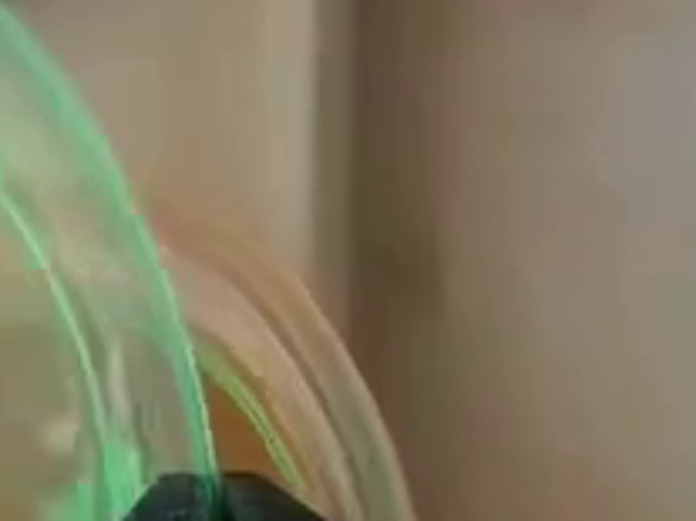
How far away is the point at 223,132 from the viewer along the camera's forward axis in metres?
0.18

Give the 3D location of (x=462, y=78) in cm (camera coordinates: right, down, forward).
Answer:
(1.9, -3.3, 21.2)

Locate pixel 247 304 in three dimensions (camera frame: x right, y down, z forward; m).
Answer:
(-0.015, 0.006, 0.159)

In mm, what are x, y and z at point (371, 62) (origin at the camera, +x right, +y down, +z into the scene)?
(3, -39, 224)

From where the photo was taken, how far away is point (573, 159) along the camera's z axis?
0.642ft

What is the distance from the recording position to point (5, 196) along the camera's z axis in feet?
0.47

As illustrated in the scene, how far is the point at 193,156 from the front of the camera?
0.589ft

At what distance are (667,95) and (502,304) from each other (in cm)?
4.2

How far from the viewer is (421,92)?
215 millimetres

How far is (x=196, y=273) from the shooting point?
165 mm

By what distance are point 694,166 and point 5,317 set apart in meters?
0.11

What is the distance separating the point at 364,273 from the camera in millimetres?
208

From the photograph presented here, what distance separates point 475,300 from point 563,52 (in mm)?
46

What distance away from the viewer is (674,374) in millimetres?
175

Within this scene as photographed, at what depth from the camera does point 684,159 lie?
187 mm
